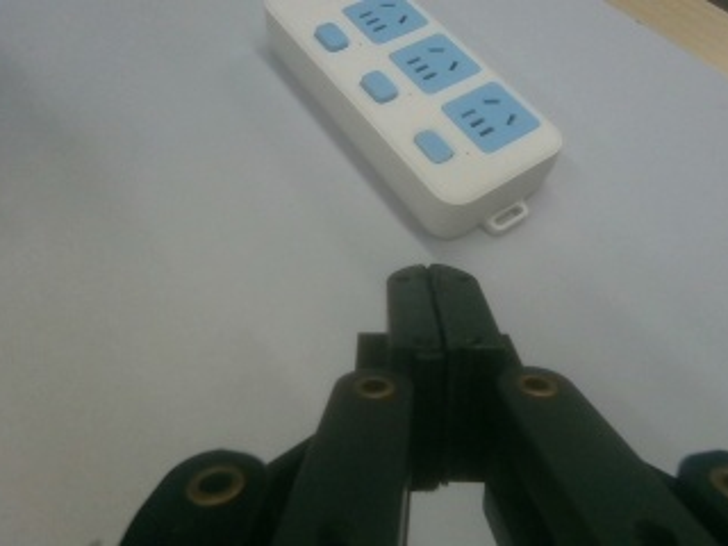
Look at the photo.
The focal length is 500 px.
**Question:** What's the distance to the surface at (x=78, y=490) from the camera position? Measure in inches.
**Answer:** 7.0in.

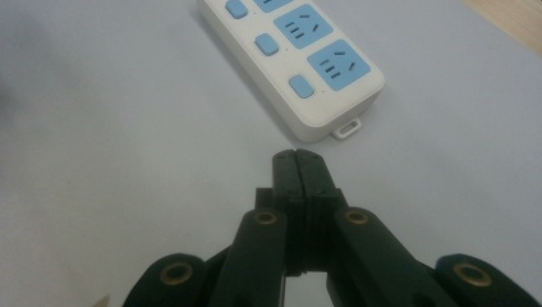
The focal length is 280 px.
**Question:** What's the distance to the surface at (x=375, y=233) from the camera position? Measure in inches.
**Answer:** 2.6in.

